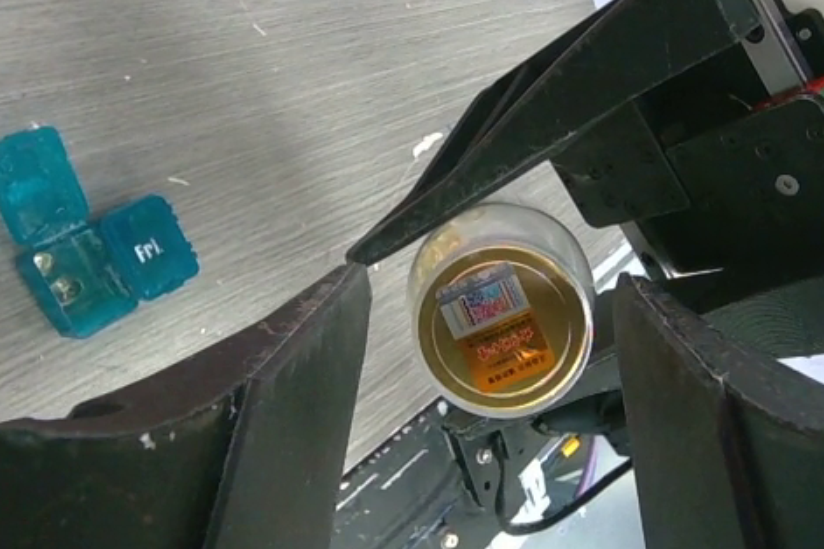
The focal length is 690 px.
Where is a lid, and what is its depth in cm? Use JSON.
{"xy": [27, 168], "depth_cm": 24.4}
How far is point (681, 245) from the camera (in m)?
0.212
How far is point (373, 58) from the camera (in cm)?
42.2
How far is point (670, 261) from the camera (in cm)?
21.9
